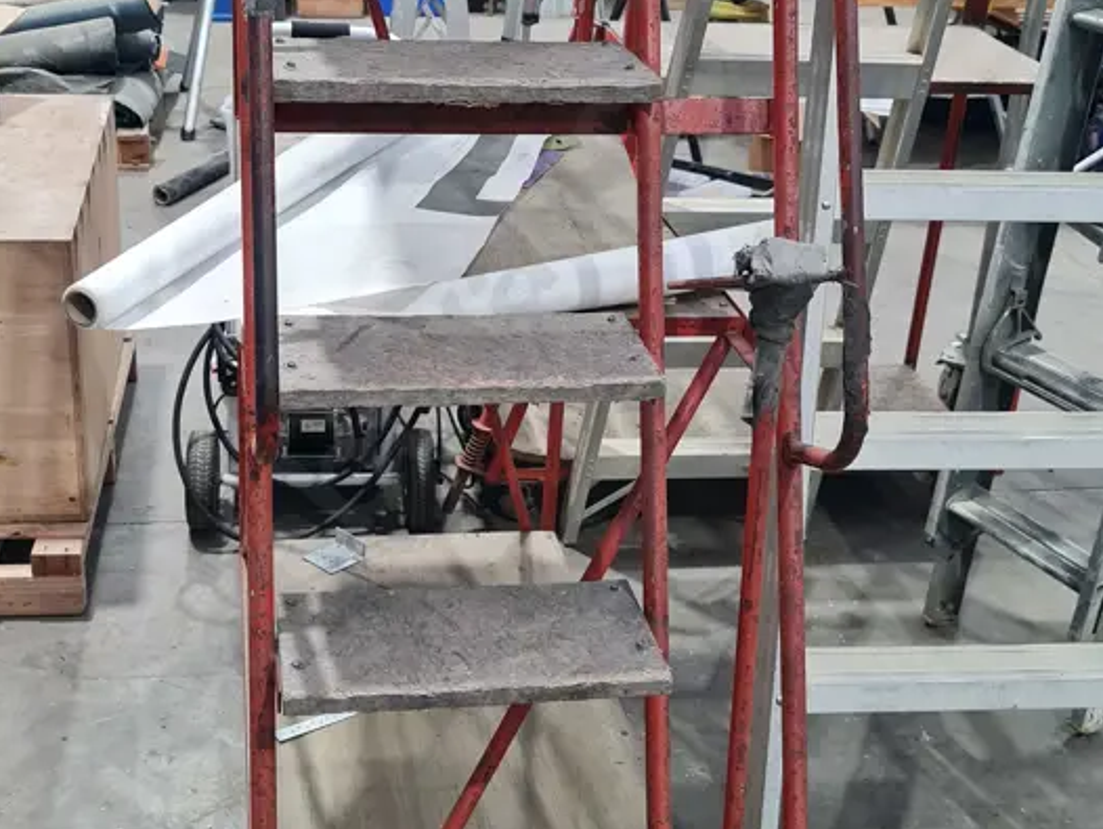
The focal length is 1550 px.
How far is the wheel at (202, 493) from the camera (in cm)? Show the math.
Opposite edges: (201, 430), (203, 541)
Actual span ≈ 22.5 cm
Apparent span = sqrt((203 - 201)^2 + (541 - 430)^2) = 111 px
Distance from the camera = focal length * actual span / apparent span = 1550 * 22.5 / 111 = 314.2 cm
